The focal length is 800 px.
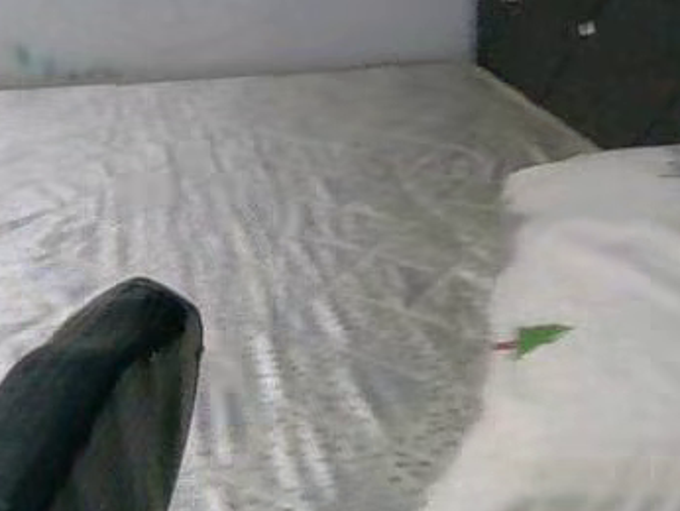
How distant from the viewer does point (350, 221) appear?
99.4 centimetres

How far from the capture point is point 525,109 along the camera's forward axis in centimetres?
135.8

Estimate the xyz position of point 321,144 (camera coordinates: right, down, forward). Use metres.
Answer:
(-0.027, -0.164, 1.217)

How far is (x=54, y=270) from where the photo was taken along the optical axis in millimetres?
896

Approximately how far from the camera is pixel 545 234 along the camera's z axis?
26.78 inches

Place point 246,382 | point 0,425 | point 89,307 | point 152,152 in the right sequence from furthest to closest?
point 152,152 > point 246,382 > point 89,307 > point 0,425

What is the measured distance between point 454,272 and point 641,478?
1.487ft

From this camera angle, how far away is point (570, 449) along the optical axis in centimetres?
47.5

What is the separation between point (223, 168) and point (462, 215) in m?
0.350

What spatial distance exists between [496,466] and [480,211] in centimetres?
56.6

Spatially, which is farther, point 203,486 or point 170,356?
point 203,486

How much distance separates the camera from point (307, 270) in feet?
2.927

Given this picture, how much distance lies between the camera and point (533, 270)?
64.6 cm

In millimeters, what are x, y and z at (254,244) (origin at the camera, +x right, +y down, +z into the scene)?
(-98, -11, 943)

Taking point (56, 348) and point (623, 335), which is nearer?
point (56, 348)

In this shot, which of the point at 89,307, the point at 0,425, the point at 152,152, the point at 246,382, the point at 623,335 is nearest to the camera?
the point at 0,425

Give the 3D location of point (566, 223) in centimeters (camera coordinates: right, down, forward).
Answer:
(19.4, -2.7, 67.7)

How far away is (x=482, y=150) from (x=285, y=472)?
716 millimetres

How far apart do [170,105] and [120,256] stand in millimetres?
519

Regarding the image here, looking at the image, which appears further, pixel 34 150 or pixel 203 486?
pixel 34 150

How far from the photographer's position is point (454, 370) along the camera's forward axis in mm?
733

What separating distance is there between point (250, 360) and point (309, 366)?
0.056m

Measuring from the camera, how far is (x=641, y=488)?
0.448m
